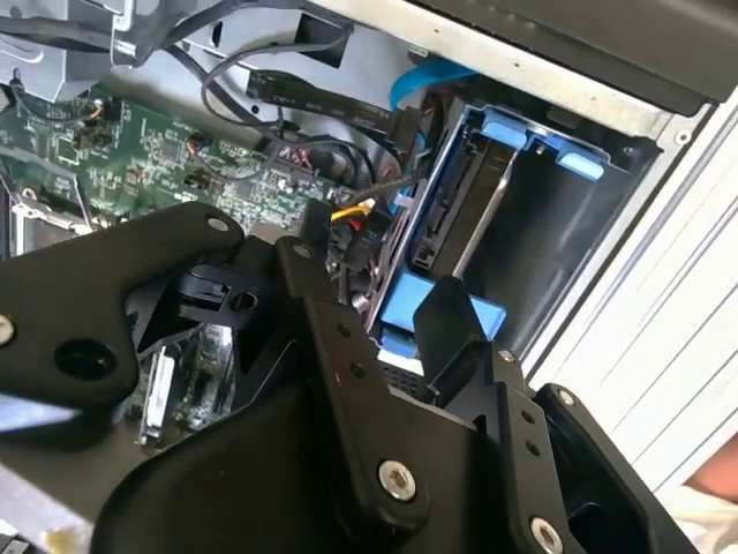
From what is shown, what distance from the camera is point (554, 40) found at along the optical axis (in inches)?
5.61

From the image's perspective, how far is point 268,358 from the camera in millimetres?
100

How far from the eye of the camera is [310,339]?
84mm

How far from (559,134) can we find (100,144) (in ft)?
0.999

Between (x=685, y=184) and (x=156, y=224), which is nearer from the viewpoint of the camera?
(x=156, y=224)

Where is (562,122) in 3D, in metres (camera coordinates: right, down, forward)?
(0.069, -0.054, 0.160)

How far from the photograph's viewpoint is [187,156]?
0.323 m

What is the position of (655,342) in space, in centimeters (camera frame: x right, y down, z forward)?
(24.0, 5.5, 37.8)

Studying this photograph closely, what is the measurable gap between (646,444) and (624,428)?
0.031 m

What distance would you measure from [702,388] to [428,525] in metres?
0.439

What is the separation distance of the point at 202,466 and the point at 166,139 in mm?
311

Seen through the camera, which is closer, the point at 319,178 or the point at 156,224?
the point at 156,224

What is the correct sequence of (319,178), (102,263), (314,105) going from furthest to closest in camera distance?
(319,178) → (314,105) → (102,263)

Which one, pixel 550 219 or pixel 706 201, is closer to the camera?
pixel 550 219

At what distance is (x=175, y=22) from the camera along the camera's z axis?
197mm

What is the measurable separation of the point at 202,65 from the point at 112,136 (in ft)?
0.286

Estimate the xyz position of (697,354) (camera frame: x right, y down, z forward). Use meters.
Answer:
(0.277, 0.066, 0.380)

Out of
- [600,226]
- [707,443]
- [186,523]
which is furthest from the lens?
[707,443]

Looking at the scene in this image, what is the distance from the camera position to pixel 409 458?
2.73 inches

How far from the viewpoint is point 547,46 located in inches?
5.65

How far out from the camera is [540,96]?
0.492ft

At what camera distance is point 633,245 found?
0.347m

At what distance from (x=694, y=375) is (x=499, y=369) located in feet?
1.237
